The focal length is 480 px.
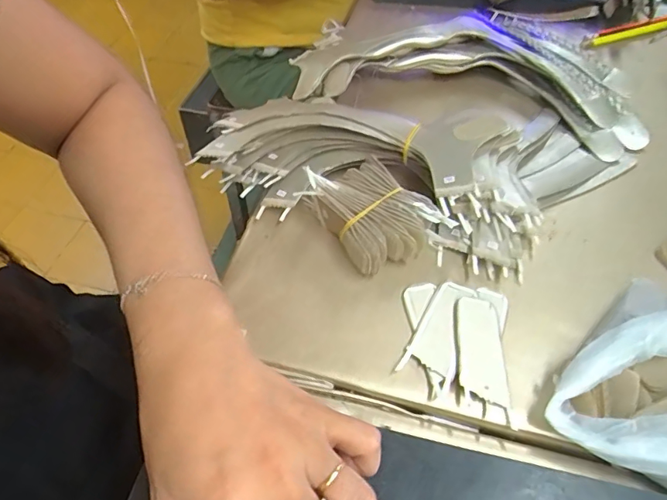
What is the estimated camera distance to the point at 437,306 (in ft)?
1.085

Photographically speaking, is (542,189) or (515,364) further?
(542,189)

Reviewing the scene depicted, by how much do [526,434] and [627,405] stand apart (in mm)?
59

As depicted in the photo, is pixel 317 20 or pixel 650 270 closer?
pixel 650 270

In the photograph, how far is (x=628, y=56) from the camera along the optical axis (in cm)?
53.2

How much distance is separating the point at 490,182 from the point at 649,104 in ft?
0.798

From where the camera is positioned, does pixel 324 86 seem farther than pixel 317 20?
No

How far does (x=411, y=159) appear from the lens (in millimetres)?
394

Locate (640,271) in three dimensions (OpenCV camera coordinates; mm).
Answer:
(225, 16, 354)

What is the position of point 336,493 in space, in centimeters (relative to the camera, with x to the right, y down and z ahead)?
(0.1, 10.3, 20.4)

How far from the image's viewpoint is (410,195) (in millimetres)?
352

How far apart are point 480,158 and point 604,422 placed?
0.198 meters

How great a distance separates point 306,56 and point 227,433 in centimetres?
42.1

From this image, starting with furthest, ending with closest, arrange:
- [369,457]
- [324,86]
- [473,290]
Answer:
[324,86] > [473,290] > [369,457]

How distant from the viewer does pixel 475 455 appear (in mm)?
261

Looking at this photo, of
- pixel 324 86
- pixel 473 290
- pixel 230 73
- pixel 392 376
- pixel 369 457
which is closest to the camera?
pixel 369 457

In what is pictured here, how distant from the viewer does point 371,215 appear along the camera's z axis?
0.344 m

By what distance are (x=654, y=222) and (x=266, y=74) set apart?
55.4 cm

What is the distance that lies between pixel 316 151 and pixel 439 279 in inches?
5.76

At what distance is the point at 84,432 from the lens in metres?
0.338

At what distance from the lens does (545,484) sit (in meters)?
0.249

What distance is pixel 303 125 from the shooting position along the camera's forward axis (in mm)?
399

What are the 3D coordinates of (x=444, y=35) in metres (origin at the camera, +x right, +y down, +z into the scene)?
(0.109, -0.210, 0.472)
